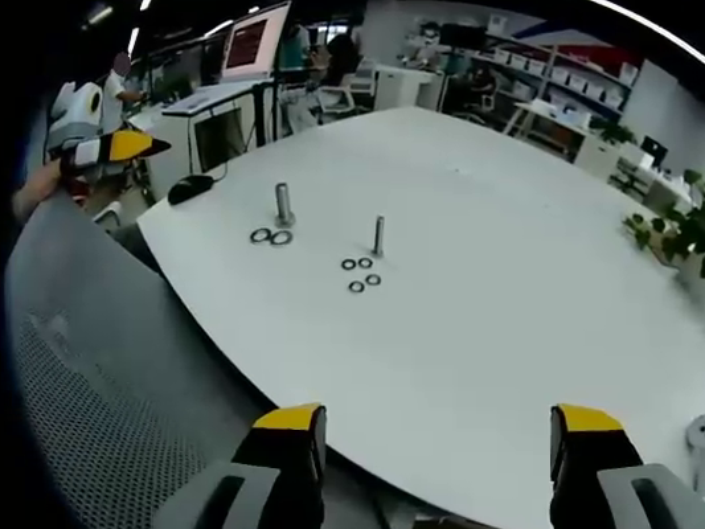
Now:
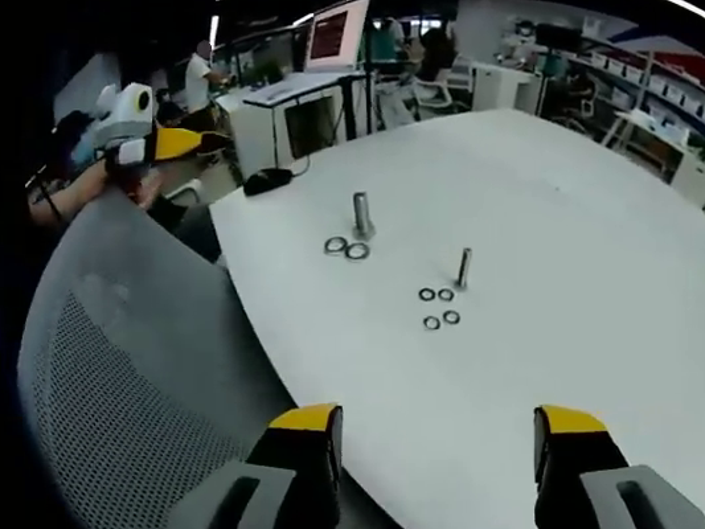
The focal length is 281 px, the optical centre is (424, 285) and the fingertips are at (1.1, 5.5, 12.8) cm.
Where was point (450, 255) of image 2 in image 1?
[365, 229]
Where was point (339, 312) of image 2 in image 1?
[271, 291]
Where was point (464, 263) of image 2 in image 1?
[379, 232]
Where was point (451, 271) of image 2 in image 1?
[368, 242]
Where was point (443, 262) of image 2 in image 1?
[360, 236]
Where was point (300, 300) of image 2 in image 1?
[235, 287]
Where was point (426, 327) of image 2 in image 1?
[352, 290]
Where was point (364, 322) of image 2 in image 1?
[295, 295]
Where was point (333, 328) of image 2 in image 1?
[268, 305]
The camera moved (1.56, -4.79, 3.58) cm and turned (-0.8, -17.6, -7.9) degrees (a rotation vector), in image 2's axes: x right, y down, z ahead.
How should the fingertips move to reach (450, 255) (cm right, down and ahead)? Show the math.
Match in image 1: (365, 229)
Lens distortion: too large to triangulate
Depth by eye ≈ 37.6 cm
Right of the camera = (x − centre x) × depth / focal length = (450 − 424) × 37.6 / 281 = 3.5 cm
Down from the camera = (y − centre y) × depth / focal length = (255 − 285) × 37.6 / 281 = -4.0 cm
From the fingertips = (right, down, depth) − fingertips = (3.5, -4.0, 37.6) − (1.1, 5.5, 12.8) = (2.4, -9.5, 24.8) cm
Between the fingers? no
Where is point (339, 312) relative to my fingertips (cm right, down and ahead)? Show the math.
Match in image 1: (271, 291)
Lens distortion: too large to triangulate
Depth by eye ≈ 31.0 cm
Right of the camera ≈ -9.7 cm
Down from the camera ≈ 3.1 cm
From the fingertips = (right, down, depth) − fingertips = (-9.7, 3.1, 31.0) − (1.1, 5.5, 12.8) = (-10.8, -2.4, 18.2) cm
Between the fingers? no
